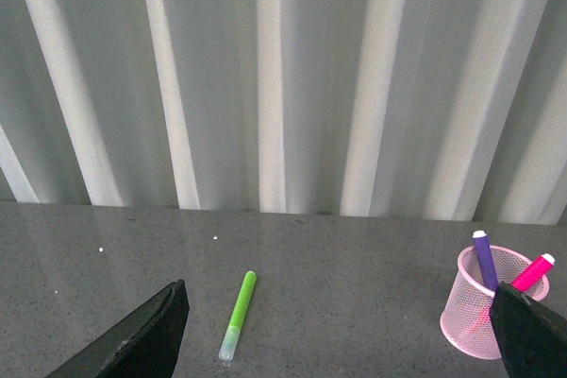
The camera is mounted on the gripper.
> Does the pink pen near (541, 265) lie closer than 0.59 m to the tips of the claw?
Yep.
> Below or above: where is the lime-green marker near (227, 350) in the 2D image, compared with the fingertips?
Below.
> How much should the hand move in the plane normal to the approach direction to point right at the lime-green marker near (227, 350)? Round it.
Left: 0.09 m; down: 0.26 m.
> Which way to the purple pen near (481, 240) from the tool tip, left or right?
Right.
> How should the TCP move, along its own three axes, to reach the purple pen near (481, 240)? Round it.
Right: 0.17 m; down: 0.13 m; forward: 0.23 m.
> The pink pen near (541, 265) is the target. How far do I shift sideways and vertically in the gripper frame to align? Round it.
Right: 0.22 m; down: 0.15 m.
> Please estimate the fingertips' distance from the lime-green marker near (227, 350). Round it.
0.34 m.
